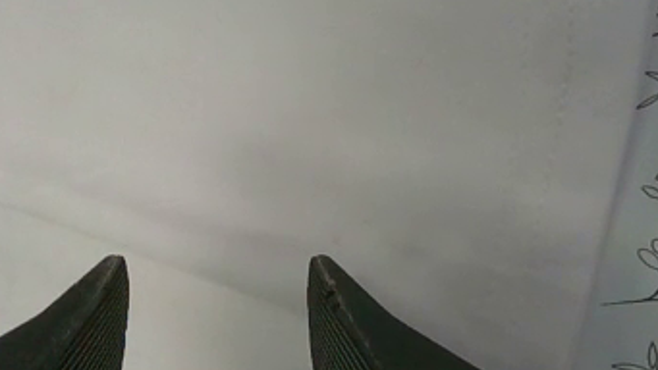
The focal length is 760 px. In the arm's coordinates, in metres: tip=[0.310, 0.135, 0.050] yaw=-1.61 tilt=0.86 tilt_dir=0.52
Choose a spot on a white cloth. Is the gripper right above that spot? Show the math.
White cloth: at (232, 62)
Where the gripper would land: (302, 232)
Error right in the picture ≈ -0.019 m
Error up in the picture ≈ 0.039 m
Picture right, in the arm's axes = (cos(yaw), sin(yaw)) = (cos(-1.61), sin(-1.61)) = (-0.039, -0.999)
Picture up, in the arm's axes = (-sin(yaw), cos(yaw)) = (0.999, -0.039)
Move = error right × picture right + error up × picture up = -0.019 × (-0.039, -0.999) + 0.039 × (0.999, -0.039) = (0.040, 0.017) m
New position = tip + move = (0.310, 0.135) + (0.040, 0.017) = (0.350, 0.152) m
Distance to move = √(0.040² + 0.017²) = 0.043 m
Lined up (within 0.02 m)? 0.043 ≥ 0.02, so no
